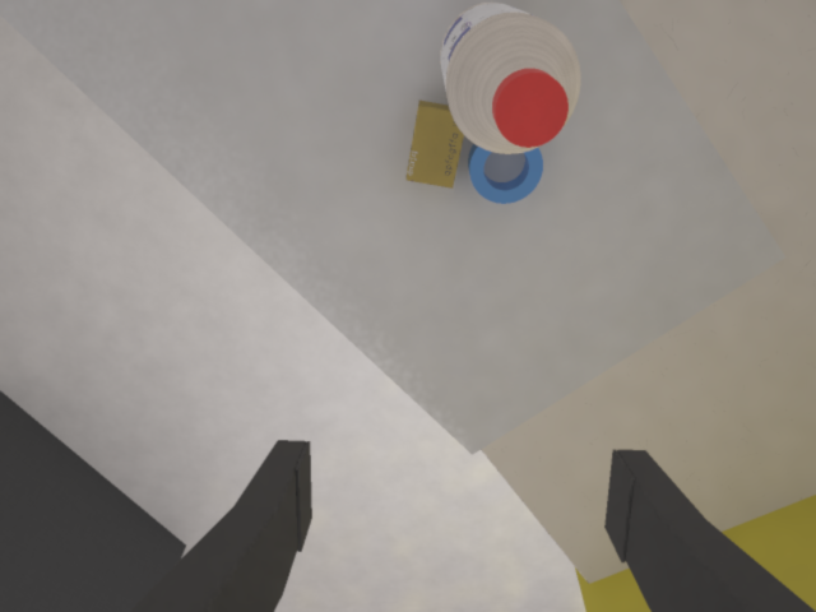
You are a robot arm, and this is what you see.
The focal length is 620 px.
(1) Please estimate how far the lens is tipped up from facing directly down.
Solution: 29 deg.
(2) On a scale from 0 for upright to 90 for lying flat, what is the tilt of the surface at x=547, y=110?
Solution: 90 deg.
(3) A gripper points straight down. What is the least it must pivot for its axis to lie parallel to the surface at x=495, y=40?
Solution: 28 deg.
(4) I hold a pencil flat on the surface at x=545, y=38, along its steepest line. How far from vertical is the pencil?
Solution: 28 deg.
